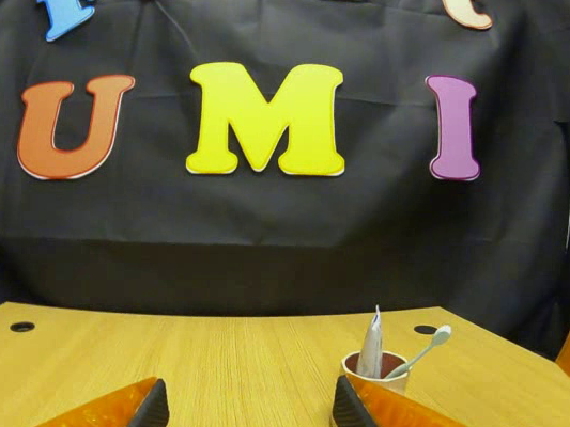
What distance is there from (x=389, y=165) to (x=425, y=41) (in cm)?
35.0

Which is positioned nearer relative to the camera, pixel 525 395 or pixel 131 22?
pixel 525 395

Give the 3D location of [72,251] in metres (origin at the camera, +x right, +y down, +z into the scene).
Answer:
(-0.439, 0.081, 0.606)

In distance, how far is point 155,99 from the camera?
63.5 centimetres

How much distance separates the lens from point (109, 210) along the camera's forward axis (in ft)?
2.029

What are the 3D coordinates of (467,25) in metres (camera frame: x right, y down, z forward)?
(0.421, -0.495, 0.583)

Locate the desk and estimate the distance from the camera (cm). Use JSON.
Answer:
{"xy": [240, 408], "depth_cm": 36.7}

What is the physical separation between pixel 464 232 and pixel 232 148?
53.7cm

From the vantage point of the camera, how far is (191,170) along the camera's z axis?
2.098 feet

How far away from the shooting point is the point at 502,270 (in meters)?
0.689

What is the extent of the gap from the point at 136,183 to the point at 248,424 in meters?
0.527

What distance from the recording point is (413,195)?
67.2cm

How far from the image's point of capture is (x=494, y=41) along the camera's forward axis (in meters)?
0.552

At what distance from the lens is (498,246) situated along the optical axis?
2.262 feet

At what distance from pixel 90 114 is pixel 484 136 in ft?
2.813

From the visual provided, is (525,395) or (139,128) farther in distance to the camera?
(139,128)

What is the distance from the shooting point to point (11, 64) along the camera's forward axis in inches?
21.94
